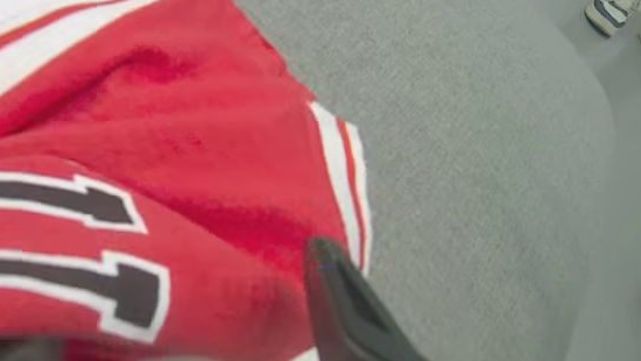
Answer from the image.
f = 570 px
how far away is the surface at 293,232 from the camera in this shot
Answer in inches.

4.9 inches.

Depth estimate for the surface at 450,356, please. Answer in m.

0.225 meters.

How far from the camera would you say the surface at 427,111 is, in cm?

30.0 centimeters.

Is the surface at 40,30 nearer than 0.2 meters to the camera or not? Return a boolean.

True

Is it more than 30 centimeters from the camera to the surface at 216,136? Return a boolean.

False

